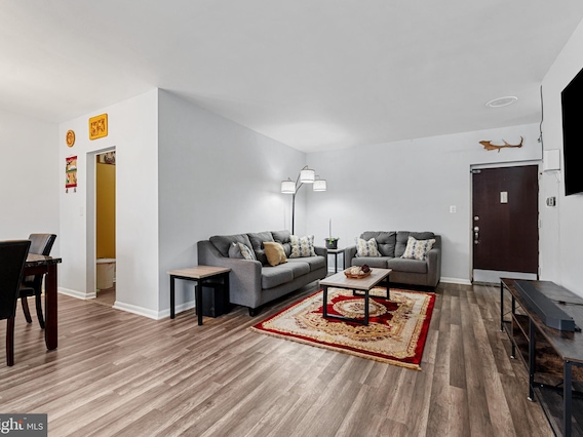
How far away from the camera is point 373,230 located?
18.6ft

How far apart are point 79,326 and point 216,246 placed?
1.59 meters

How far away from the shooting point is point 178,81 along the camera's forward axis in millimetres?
3193

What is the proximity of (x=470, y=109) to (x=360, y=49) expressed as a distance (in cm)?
222

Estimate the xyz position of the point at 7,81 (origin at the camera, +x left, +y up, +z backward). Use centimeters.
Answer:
(299, 145, -327)

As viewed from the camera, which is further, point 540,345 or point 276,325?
point 276,325

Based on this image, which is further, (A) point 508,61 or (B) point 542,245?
(B) point 542,245

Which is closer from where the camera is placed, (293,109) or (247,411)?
(247,411)

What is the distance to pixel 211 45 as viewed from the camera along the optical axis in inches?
99.0

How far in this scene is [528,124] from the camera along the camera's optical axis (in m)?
4.39

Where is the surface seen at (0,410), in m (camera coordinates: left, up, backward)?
(1.67, -1.11, -1.78)

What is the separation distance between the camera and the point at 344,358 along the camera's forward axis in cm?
235

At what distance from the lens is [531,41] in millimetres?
2350

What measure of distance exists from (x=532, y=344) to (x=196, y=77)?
11.7 feet

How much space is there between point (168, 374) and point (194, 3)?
102 inches

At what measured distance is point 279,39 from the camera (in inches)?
94.6

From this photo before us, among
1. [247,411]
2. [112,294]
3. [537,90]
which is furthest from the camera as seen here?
[112,294]

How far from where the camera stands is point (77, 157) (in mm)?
4473

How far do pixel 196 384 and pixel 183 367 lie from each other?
282mm

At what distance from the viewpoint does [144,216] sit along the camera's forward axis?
3532mm

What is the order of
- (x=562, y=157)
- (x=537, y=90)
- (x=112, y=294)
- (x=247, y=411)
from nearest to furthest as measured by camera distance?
(x=247, y=411), (x=562, y=157), (x=537, y=90), (x=112, y=294)

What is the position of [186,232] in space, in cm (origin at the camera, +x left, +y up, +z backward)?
(129, -17, -372)

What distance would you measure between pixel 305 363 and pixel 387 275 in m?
1.81
